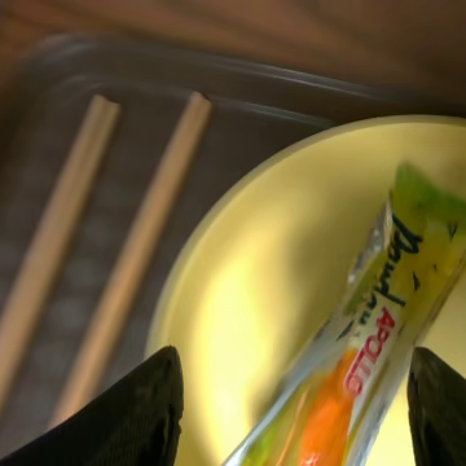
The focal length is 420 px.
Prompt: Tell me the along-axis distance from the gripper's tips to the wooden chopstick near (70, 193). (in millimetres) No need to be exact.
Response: 96 millimetres

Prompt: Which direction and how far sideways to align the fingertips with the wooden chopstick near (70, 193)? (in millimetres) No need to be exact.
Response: 94 millimetres left

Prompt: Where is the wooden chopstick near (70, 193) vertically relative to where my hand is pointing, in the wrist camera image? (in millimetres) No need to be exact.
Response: 12 millimetres up

